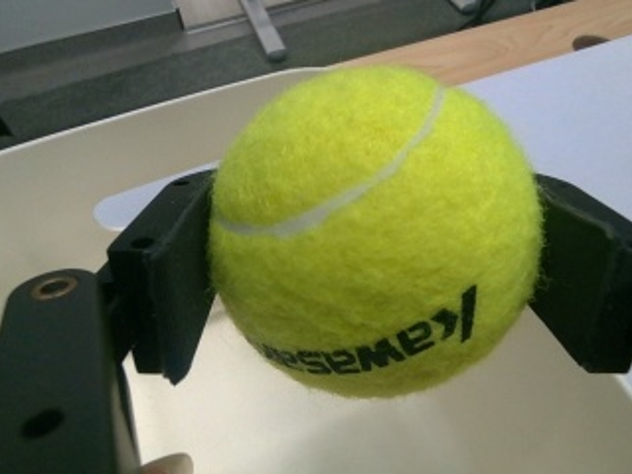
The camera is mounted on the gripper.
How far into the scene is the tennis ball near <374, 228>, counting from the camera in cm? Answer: 7.2 centimetres
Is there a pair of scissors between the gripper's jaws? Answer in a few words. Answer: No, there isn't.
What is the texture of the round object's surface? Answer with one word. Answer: Fuzzy
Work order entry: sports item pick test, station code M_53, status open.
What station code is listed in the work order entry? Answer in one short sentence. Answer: The station code is M_53.
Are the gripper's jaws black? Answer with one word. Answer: Yes
